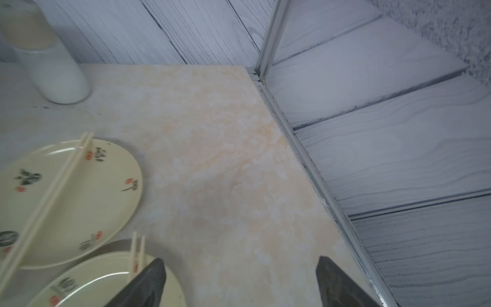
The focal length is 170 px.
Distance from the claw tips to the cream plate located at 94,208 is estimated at 21.8 cm.
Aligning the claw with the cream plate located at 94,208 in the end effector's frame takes 18.4 cm to the left and 5.3 cm down.
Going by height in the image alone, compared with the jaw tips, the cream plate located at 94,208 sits higher.
